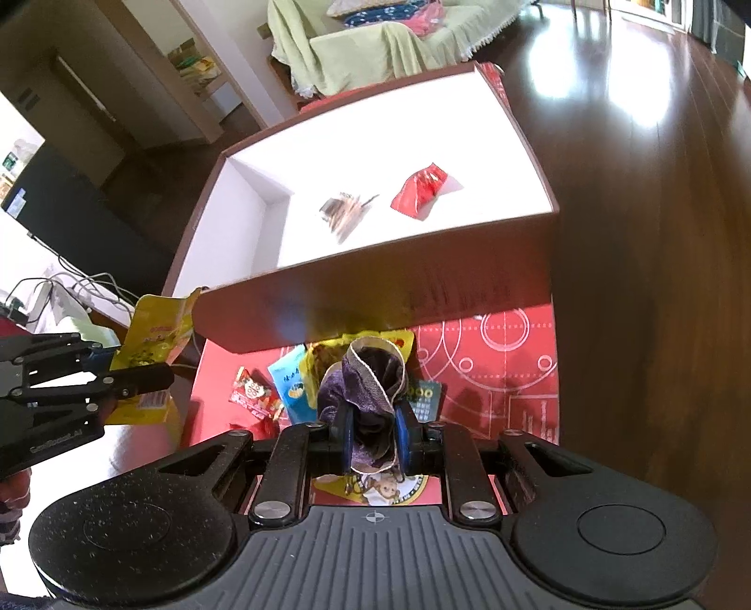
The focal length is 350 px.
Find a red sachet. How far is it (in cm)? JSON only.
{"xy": [423, 185], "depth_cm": 35.9}
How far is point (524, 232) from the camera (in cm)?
20.0
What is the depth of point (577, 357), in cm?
85.8
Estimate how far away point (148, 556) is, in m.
0.037
